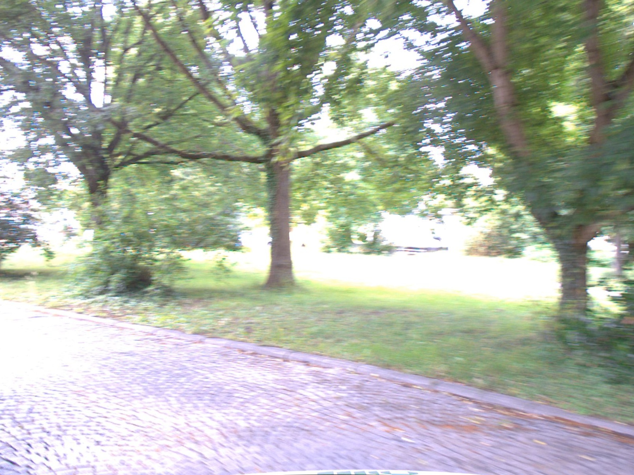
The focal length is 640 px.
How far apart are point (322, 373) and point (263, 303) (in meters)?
4.94

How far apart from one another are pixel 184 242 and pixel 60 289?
8.62ft

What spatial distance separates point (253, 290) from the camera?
14.7 meters

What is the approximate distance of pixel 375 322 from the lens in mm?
9742

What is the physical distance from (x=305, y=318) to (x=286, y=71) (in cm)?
375

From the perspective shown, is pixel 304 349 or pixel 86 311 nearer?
pixel 304 349

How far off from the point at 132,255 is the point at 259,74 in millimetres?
7280

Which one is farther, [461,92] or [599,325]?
[461,92]

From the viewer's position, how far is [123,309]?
37.8 ft

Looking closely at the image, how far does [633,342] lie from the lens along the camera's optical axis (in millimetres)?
6264

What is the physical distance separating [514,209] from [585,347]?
155cm

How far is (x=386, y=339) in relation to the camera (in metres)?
8.40

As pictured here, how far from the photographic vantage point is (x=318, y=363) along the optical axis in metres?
7.22

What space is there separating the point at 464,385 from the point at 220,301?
6.97 metres

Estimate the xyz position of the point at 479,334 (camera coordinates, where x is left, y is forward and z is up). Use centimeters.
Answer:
(-231, 902, -131)

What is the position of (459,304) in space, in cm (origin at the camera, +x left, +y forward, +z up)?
(-296, 1330, -133)

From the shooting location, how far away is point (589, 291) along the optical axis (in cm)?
773

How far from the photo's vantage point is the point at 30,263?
865 inches

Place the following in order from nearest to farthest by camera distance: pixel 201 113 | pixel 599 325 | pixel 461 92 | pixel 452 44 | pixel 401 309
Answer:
pixel 452 44
pixel 599 325
pixel 461 92
pixel 401 309
pixel 201 113

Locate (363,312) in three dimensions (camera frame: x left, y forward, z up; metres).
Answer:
(-0.83, 11.40, -1.28)

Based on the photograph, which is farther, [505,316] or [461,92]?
[505,316]

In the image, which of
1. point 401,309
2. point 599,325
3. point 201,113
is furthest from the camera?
point 201,113

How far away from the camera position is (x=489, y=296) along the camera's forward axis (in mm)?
15699
